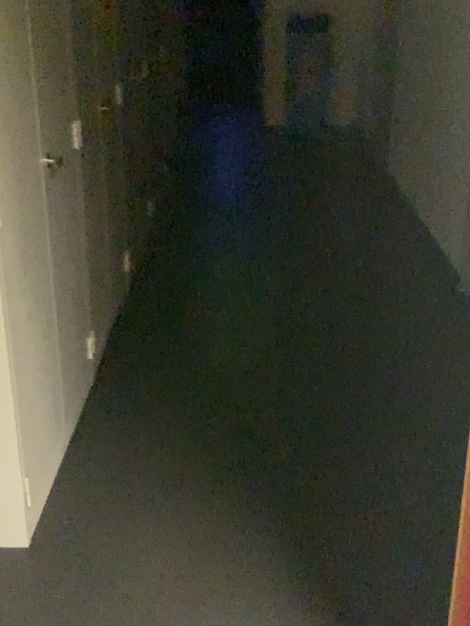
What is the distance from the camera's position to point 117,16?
386 centimetres

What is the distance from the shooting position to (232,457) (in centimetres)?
276

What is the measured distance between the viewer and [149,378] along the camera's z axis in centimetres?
329

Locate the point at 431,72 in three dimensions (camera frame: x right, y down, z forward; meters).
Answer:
(1.03, -1.26, 4.46)

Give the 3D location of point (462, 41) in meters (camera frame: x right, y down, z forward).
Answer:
(1.08, -1.30, 4.06)

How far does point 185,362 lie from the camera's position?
342 centimetres

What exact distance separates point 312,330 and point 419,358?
50cm

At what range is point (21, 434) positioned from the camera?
2.30 m

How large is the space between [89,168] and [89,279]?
1.43 ft

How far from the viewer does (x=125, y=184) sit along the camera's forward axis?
404 cm

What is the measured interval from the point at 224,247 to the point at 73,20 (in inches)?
79.3

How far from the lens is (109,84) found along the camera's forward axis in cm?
364

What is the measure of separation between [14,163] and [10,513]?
3.11ft

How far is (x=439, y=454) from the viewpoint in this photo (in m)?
2.75

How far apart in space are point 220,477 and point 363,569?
585 mm

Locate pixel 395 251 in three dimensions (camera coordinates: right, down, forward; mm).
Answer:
(882, -339, 4678)

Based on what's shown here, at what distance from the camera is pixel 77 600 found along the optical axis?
2112 mm
